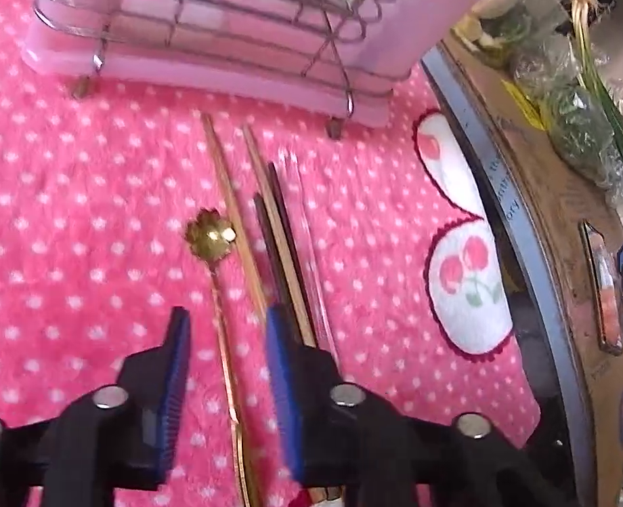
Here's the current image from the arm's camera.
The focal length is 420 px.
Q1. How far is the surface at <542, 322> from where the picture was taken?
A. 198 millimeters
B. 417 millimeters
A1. B.

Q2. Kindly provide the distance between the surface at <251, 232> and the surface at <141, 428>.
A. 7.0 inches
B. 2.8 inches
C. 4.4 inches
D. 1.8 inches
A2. A.

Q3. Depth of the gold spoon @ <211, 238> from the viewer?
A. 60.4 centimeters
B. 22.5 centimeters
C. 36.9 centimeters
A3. B.

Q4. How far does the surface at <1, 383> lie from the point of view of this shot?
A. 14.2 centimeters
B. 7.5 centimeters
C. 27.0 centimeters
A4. A.

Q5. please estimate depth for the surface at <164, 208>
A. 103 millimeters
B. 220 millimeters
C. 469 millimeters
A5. B.

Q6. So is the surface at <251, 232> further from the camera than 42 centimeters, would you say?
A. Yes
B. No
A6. B.

